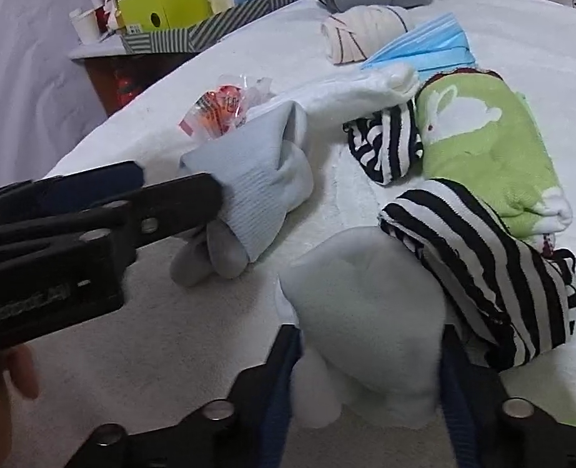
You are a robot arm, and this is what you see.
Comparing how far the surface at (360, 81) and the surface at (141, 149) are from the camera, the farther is the surface at (141, 149).
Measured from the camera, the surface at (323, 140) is 237 mm away.
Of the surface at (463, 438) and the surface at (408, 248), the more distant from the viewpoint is the surface at (408, 248).
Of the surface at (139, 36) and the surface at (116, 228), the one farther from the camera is the surface at (139, 36).
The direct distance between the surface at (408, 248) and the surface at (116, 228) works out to 89 mm.
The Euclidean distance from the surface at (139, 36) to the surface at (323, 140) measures 463 mm.
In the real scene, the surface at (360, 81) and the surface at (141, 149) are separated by 193 mm, point to point.
